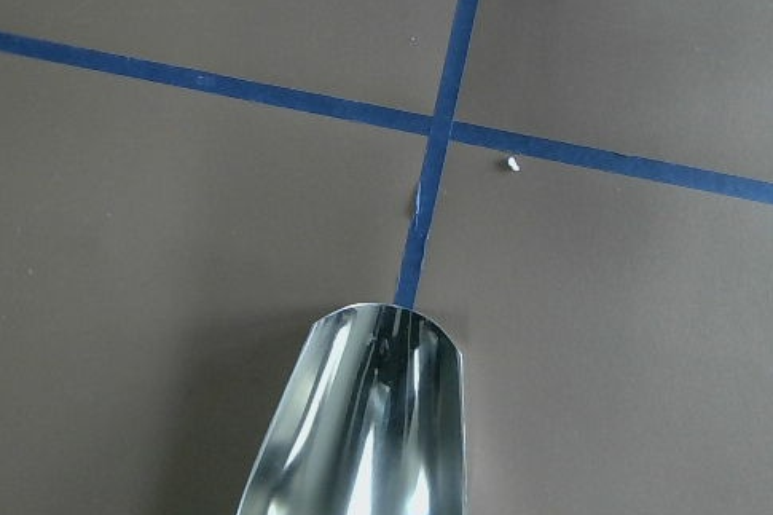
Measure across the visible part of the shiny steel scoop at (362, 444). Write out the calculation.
True size ≈ 8.9 cm
Edge pixels: (263, 444), (463, 444)
Size in the image = 463 − 263 = 200 px
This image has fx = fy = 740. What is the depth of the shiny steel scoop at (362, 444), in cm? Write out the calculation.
Depth = focal length × true size / size in the image = 740 × 8.9 / 200 = 32.9 cm
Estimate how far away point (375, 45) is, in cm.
36.7
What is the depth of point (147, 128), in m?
0.369
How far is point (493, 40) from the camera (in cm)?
36.5
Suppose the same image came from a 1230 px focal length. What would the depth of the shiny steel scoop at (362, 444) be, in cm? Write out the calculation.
Depth = focal length × true size / size in the image = 1230 × 8.9 / 200 = 54.7 cm
